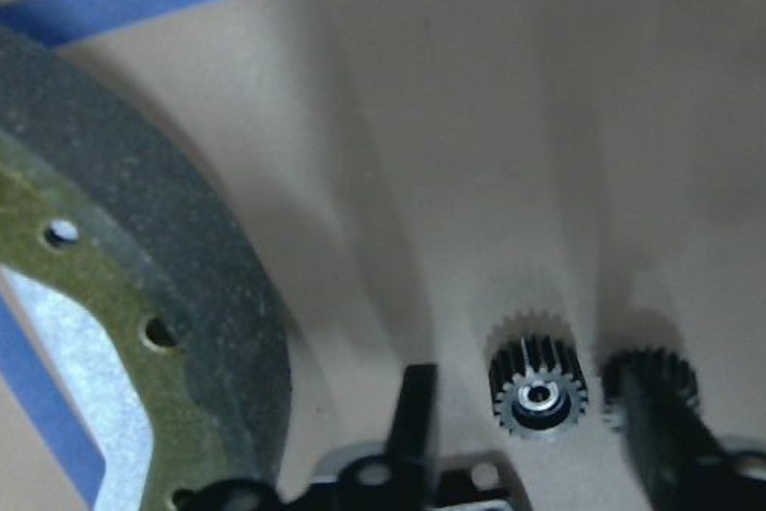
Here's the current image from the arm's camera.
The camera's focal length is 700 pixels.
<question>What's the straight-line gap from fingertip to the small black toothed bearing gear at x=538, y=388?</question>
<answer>0.5 centimetres</answer>
